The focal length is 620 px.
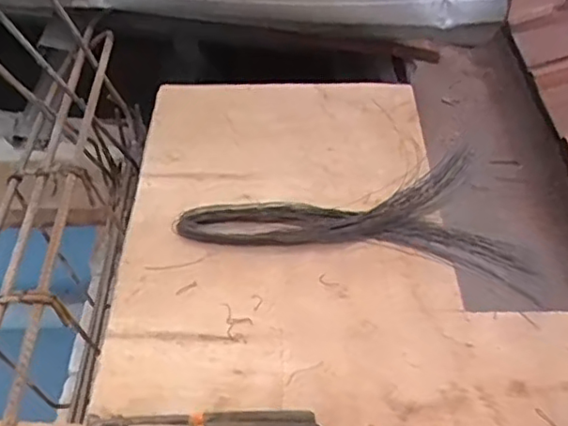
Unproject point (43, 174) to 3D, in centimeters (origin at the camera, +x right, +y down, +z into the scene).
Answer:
(-31.9, -5.1, 83.3)

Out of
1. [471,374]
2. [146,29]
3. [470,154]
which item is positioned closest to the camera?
[471,374]

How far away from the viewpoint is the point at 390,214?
0.81m

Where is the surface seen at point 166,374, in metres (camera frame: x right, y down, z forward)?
(-0.127, 0.176, 0.678)

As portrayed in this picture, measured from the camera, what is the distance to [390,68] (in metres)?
1.37

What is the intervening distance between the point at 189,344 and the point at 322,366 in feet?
0.50

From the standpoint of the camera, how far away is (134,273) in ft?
2.52

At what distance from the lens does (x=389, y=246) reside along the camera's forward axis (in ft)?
2.61

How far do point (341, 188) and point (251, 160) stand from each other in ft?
0.45

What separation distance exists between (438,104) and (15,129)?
1088 millimetres

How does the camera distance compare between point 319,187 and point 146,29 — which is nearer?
point 319,187

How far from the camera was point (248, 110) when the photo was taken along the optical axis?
0.98 m

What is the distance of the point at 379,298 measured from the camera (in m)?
0.74

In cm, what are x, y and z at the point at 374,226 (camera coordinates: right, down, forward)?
(11.5, 1.7, 79.3)

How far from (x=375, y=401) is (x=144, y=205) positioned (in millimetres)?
397

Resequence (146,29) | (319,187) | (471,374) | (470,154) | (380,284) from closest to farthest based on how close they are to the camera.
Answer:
(471,374)
(380,284)
(319,187)
(470,154)
(146,29)

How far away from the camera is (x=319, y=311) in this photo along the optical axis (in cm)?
73.2

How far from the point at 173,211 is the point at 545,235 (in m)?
0.95

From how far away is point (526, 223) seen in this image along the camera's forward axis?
143.5cm

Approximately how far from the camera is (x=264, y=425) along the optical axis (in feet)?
1.92

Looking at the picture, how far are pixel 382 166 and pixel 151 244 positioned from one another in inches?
13.98

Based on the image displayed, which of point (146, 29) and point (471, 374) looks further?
point (146, 29)

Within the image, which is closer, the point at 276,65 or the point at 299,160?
the point at 299,160
